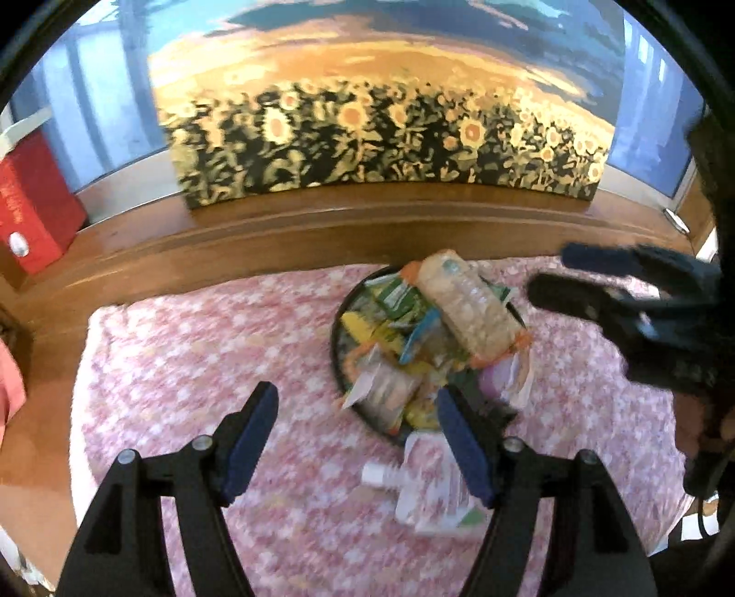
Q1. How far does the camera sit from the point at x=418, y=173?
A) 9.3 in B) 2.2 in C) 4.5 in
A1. A) 9.3 in

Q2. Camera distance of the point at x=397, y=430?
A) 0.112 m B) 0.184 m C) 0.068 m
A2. B) 0.184 m

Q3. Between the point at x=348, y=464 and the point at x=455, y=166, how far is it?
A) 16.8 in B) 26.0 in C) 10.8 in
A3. C) 10.8 in

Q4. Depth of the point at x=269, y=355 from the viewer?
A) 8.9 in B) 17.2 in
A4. A) 8.9 in

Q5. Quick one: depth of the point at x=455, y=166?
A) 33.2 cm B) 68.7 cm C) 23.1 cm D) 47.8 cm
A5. C) 23.1 cm

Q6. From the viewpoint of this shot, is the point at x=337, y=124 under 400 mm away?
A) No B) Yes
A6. B) Yes

